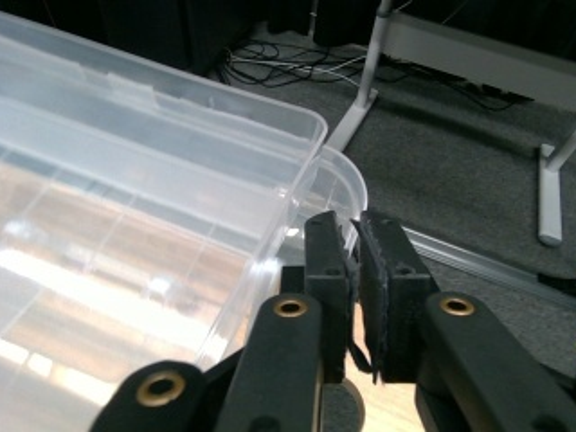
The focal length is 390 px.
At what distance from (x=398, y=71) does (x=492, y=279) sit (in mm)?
1114

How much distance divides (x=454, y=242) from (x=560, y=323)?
0.36 m

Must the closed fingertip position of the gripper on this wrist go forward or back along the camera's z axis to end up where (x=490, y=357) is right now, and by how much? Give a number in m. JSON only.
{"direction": "back", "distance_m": 0.056}

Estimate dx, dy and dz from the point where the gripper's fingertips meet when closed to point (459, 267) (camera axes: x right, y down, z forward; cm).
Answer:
(49.0, 14.5, 100.7)

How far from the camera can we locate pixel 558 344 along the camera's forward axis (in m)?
0.99

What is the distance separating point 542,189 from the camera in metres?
1.32

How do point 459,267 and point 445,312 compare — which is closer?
point 445,312

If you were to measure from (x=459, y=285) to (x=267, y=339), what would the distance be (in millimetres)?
1159

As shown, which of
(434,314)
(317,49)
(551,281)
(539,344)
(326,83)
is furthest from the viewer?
(317,49)

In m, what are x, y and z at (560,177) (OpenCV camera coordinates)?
(1.043, -0.148, 1.417)

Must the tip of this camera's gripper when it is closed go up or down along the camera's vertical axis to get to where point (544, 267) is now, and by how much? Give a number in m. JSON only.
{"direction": "down", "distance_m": 0.154}

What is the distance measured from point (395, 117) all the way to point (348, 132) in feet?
0.85

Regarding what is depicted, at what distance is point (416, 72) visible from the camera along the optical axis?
1.79 metres

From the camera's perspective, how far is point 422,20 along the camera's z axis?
128.1 cm

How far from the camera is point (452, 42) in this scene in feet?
4.16

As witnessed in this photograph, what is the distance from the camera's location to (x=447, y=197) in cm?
131.5

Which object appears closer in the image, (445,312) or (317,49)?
(445,312)

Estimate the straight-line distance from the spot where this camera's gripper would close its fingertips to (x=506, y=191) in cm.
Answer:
145.9

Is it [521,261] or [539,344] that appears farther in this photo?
[521,261]

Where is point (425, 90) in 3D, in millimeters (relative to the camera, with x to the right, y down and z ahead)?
(617, -560, 1707)

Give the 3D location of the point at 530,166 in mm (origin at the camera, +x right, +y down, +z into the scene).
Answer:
(935, -192, 1441)

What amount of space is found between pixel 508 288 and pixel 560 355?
209 millimetres

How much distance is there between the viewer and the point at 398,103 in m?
1.64

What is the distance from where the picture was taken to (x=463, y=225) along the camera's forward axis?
1.24 meters

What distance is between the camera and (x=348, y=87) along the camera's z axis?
168.4 cm

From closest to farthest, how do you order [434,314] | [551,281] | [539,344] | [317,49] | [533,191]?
[434,314], [539,344], [551,281], [533,191], [317,49]

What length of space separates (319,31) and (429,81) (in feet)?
1.86
